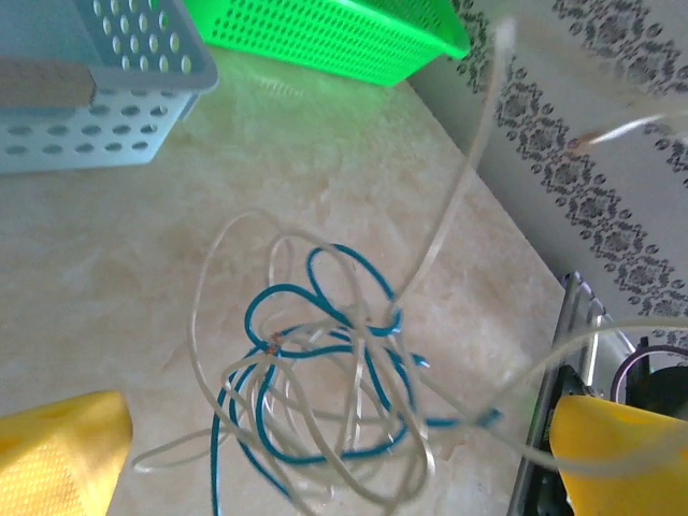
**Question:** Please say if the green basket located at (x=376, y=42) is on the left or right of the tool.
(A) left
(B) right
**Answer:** B

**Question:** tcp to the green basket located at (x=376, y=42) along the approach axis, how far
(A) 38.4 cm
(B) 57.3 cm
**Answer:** A

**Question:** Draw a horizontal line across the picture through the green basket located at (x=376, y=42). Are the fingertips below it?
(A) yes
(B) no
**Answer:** A

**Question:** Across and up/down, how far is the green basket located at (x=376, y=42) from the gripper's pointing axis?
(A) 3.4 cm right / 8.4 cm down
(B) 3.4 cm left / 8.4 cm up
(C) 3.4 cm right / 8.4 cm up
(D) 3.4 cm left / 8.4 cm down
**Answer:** C

